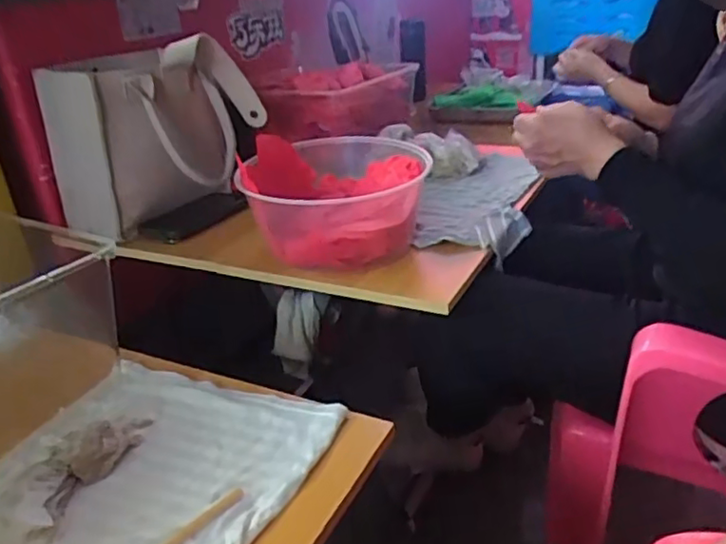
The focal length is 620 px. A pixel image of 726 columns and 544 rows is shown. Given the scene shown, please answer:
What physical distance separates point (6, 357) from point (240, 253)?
0.281 m

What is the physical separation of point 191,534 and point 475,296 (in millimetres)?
383

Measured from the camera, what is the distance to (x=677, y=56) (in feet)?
3.893

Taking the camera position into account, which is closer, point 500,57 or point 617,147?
point 617,147

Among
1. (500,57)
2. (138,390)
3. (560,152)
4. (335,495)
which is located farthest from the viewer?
(500,57)

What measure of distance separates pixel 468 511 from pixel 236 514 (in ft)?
2.803

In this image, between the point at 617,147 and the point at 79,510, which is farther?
the point at 617,147

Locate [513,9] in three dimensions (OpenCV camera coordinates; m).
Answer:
(0.550, -0.959, 2.261)

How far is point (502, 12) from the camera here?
7.234ft

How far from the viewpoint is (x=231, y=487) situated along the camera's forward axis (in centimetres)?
47.9

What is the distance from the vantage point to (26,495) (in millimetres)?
454

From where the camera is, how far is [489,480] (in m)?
1.193

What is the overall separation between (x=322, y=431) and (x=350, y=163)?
577 millimetres

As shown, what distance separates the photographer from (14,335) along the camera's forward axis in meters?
0.718

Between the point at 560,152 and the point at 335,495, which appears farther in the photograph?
the point at 560,152

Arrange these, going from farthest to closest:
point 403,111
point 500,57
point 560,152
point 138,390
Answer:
1. point 500,57
2. point 403,111
3. point 560,152
4. point 138,390

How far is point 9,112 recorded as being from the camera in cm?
82.4

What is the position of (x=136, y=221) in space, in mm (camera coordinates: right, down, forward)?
(-311, -70, 850)

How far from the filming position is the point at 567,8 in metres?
2.064

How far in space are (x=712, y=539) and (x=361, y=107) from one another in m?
0.840

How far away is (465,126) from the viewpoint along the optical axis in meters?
1.392

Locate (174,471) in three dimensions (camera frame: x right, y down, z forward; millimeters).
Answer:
(-154, 162, 504)

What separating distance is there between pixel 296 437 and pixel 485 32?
1.980 metres
